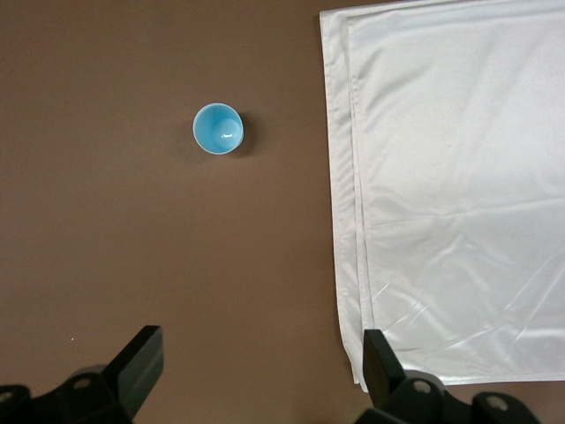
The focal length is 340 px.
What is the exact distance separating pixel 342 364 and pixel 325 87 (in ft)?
1.683

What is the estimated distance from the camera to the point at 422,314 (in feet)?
2.097

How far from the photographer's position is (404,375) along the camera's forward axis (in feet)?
0.382

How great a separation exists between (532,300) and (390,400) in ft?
2.256

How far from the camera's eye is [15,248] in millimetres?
634

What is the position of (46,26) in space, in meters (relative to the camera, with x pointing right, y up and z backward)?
(-0.406, 0.322, -0.577)

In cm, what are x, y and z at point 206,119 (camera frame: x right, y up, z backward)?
(-12.6, 15.3, -54.4)

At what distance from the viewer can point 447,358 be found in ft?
2.134

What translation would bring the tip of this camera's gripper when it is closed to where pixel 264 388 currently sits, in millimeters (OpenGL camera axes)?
(-31, -275, -502)

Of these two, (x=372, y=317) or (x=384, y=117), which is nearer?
(x=384, y=117)

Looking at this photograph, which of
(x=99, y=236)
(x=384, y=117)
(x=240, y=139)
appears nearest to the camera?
(x=240, y=139)

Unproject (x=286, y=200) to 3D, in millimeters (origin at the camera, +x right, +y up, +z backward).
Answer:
(2, 26, -613)

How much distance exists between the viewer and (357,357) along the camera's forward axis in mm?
648

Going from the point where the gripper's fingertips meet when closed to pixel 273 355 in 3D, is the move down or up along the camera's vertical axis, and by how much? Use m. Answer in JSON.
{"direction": "down", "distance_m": 0.206}

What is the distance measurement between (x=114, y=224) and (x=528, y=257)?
29.95 inches

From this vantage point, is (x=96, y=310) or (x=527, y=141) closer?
(x=527, y=141)

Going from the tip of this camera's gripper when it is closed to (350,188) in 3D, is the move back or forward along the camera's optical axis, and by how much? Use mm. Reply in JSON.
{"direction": "forward", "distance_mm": 443}

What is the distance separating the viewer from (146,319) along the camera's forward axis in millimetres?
650

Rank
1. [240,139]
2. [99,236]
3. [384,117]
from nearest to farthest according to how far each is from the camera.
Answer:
[240,139]
[384,117]
[99,236]

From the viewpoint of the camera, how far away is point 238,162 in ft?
1.985

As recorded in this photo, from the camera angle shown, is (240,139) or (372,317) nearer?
(240,139)

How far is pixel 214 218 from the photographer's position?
24.39 inches

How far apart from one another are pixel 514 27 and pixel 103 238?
80.2 cm

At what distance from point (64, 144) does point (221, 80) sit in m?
0.302

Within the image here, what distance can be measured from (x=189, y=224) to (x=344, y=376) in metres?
0.415

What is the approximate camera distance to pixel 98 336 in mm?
657

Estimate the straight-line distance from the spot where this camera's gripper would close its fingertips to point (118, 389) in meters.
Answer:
0.068
